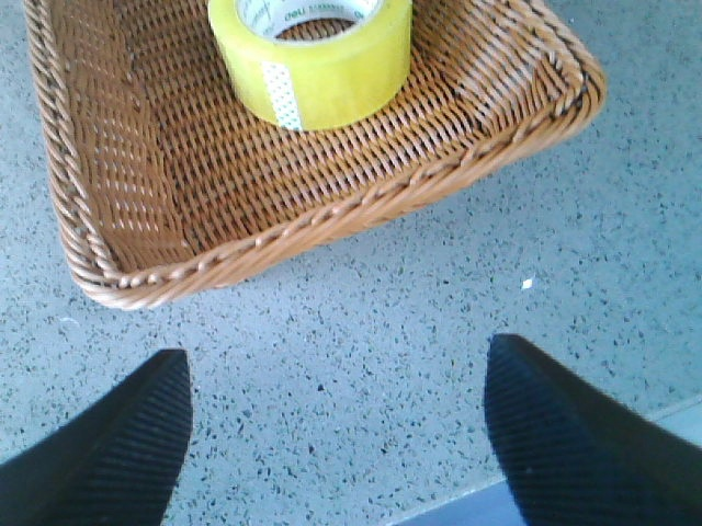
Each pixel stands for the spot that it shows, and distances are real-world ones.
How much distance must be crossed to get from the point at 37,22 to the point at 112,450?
0.960 feet

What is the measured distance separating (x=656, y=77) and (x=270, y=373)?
0.27 m

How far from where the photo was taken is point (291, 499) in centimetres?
23.1

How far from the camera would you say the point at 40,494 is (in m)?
0.07

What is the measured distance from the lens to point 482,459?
23.1 cm

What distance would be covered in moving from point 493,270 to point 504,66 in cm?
10.6

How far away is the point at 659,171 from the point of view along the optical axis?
0.939 feet

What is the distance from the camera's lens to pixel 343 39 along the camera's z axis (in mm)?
267

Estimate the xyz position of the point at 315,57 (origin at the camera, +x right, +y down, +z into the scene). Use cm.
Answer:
(-1.8, -8.9, 26.4)

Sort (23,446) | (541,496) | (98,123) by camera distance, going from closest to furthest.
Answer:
1. (541,496)
2. (23,446)
3. (98,123)

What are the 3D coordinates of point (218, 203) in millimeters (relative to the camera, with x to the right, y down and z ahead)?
(-72, -19, 291)

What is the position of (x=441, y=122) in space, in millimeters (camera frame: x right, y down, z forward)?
(50, -65, 300)

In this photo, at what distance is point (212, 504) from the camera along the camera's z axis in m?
0.23

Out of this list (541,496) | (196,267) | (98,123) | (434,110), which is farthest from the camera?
(434,110)

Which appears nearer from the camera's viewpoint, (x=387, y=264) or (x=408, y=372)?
(x=408, y=372)

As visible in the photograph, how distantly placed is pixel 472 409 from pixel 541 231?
9.8 cm

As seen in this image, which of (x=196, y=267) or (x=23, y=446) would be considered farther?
(x=23, y=446)

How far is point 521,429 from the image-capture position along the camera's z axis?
0.10m

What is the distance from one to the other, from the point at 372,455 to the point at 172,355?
0.509 feet

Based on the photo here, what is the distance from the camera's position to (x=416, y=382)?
0.25m

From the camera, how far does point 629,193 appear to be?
282 mm

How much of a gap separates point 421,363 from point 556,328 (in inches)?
2.57
